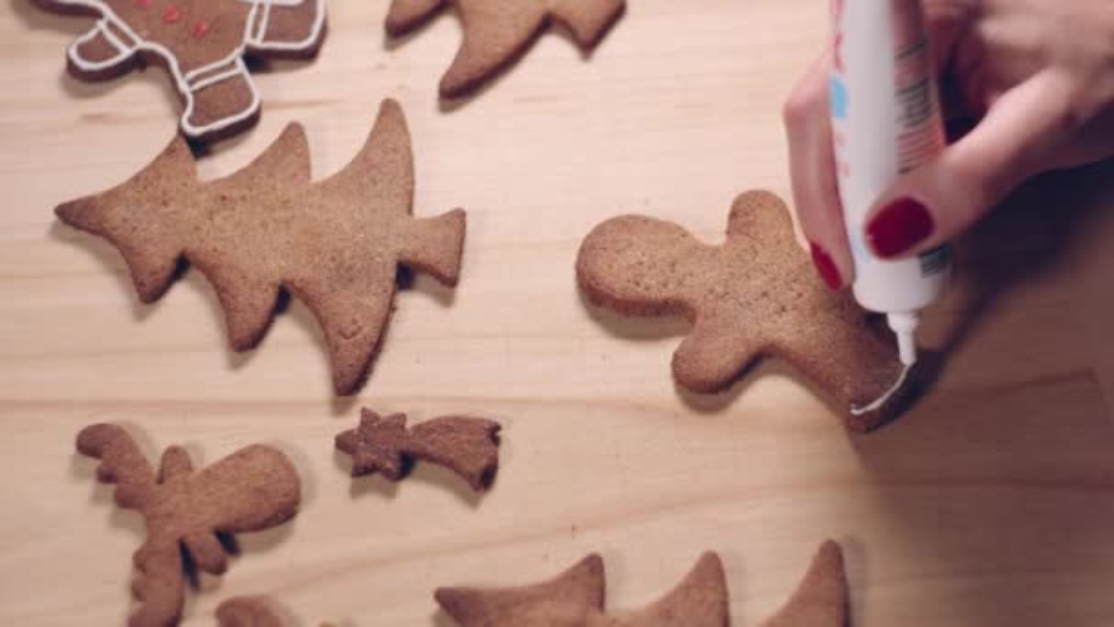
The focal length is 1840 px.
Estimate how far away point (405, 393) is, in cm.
51.4
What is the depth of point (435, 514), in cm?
49.3
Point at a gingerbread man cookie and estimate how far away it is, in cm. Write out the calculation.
Location: (746, 305)
Edge pixels: (589, 235), (907, 382)
Apparent size = √((907 - 589)² + (382 - 235)²) = 350 px
Real size ≈ 9.8 cm
Distance from the camera = focal length · real size / apparent size = 1840 · 9.8 / 350 = 51.5 cm
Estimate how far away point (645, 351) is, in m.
0.515
